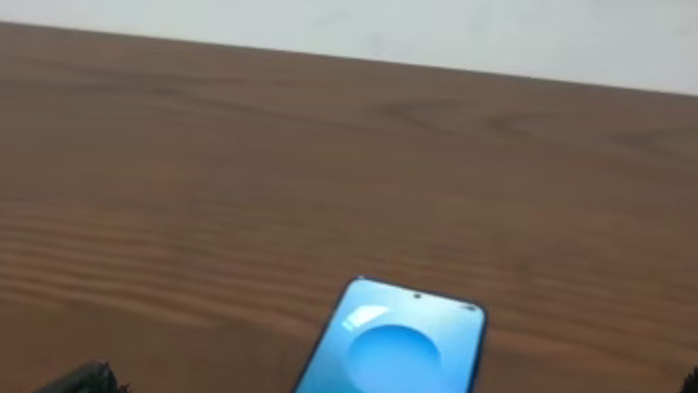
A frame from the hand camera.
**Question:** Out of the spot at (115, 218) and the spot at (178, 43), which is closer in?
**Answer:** The spot at (115, 218)

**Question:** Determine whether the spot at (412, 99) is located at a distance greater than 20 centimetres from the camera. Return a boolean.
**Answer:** True

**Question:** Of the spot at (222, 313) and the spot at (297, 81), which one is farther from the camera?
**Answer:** The spot at (297, 81)

